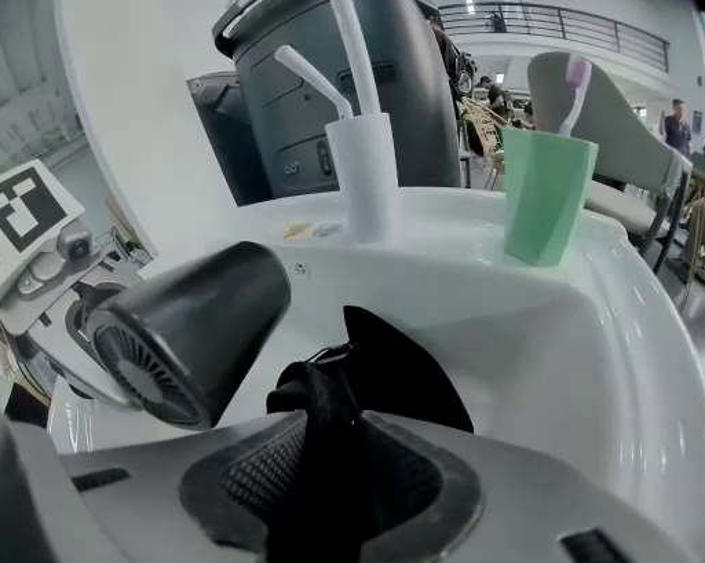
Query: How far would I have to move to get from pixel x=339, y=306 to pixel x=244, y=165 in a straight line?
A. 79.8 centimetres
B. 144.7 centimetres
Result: A
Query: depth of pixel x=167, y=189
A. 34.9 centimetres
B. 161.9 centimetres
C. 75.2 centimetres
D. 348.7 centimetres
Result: A
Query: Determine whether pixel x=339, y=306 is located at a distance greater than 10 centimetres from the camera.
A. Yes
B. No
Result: A
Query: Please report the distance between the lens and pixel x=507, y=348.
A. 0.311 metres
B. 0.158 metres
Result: B
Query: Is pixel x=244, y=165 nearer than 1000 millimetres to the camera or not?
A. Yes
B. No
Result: A
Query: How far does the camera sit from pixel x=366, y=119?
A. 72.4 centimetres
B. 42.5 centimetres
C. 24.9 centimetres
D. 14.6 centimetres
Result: D
